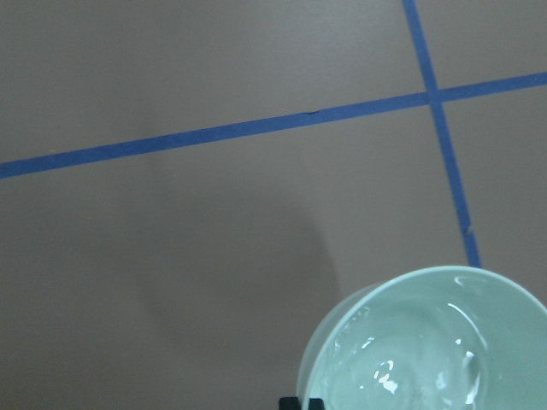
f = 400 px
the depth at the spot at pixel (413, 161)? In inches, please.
about 11.8 in
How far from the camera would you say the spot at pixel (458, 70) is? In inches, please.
about 12.0 in
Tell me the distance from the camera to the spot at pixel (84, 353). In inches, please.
about 10.6 in
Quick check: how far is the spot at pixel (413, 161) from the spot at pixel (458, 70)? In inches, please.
about 3.2 in
